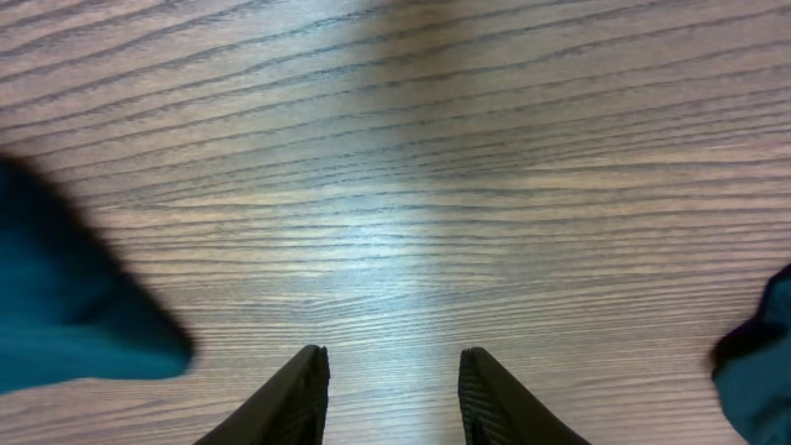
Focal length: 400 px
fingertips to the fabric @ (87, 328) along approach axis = 10.7 cm
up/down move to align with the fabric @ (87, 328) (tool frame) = Down by 7.9 cm
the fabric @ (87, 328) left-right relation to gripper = Left
